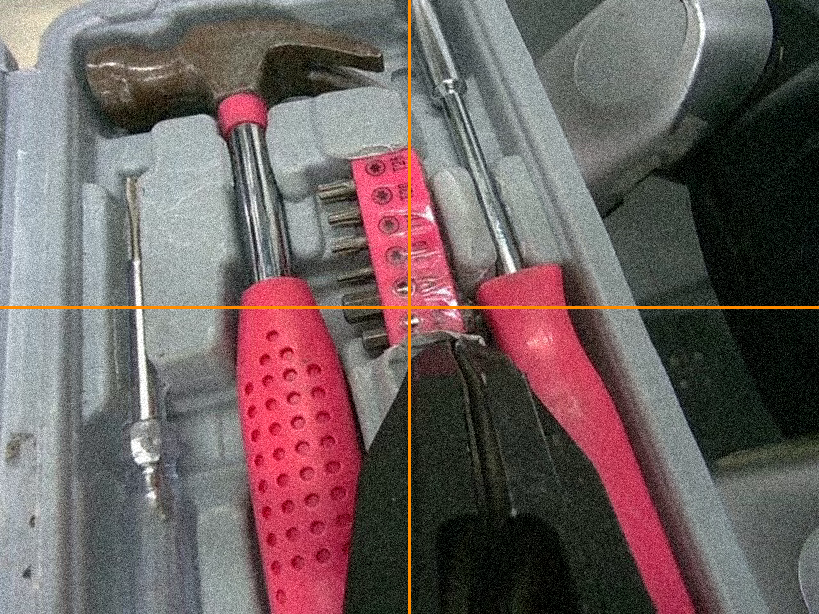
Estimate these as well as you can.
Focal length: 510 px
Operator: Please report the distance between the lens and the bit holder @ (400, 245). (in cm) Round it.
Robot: approx. 11 centimetres
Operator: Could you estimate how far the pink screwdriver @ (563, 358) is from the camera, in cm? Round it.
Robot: approx. 10 centimetres
